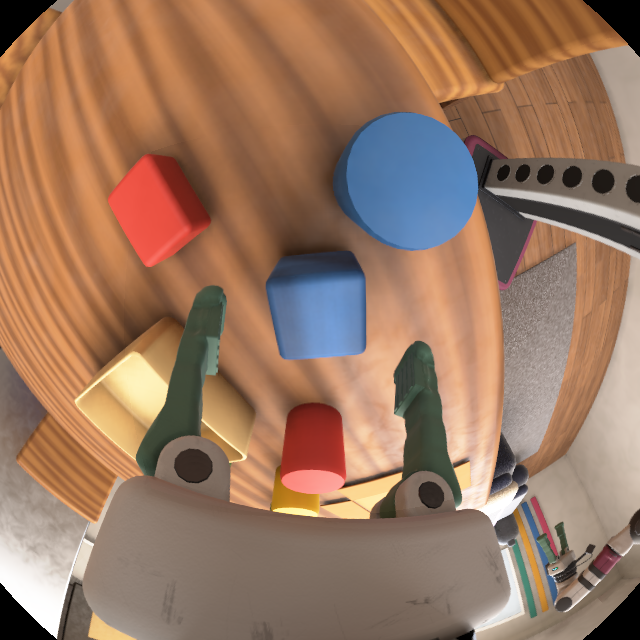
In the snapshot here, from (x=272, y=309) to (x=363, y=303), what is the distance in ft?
0.149

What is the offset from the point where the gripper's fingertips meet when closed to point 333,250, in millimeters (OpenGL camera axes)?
(10, 54, -22)

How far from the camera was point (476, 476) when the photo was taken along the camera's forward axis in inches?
13.52

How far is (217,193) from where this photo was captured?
5.44 inches

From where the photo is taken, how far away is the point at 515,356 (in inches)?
45.17

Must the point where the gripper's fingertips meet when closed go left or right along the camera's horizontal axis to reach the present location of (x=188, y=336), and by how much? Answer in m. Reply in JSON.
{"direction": "left", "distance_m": 0.050}

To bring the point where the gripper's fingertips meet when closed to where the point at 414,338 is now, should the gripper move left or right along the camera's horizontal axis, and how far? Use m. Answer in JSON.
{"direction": "right", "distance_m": 0.078}

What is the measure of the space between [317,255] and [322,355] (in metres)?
0.060

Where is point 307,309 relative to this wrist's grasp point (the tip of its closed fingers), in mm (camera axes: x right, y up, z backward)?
(-5, 14, 13)

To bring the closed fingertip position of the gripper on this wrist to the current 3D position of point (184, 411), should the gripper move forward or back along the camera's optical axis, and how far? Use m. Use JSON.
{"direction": "back", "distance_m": 0.076}

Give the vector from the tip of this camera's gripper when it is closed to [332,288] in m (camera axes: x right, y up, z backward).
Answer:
(0.008, 0.024, 0.018)

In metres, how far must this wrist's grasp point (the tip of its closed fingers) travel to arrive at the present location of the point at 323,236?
0.065

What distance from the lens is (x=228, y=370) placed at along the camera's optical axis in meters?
0.207

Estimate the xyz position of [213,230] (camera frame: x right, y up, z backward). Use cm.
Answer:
(-7.2, 6.0, -15.0)

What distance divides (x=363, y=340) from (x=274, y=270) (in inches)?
2.39

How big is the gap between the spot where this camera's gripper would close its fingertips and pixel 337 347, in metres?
0.013

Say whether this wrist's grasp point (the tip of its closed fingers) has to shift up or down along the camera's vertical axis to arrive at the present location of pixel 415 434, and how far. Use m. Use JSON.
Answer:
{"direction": "down", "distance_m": 0.037}

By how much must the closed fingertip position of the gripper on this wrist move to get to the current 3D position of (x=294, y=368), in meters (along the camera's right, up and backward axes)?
(-0.020, -0.032, -0.069)

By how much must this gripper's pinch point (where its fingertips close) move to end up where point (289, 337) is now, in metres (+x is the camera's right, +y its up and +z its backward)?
(-0.014, -0.001, 0.005)

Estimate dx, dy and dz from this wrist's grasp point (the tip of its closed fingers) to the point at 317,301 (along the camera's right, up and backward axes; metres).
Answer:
(0.000, 0.018, 0.015)
